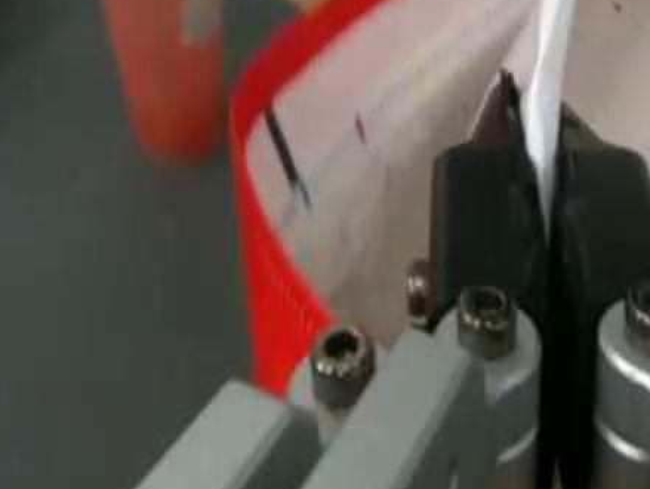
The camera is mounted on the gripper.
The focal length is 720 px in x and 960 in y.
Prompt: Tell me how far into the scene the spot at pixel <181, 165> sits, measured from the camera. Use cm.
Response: 49.1 cm

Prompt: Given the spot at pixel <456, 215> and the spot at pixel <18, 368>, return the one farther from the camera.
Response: the spot at pixel <18, 368>

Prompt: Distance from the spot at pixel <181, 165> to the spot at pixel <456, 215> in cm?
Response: 40.1 cm

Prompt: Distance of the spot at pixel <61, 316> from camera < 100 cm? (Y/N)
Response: Y

